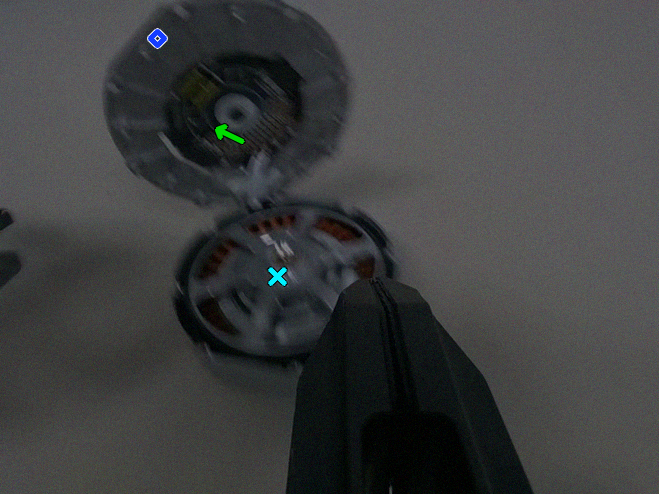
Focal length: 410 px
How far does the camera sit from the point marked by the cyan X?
16.3 centimetres
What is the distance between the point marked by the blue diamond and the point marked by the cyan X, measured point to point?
9.6 centimetres
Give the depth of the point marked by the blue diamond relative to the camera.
13.8 centimetres
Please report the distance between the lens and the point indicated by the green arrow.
17.1 centimetres
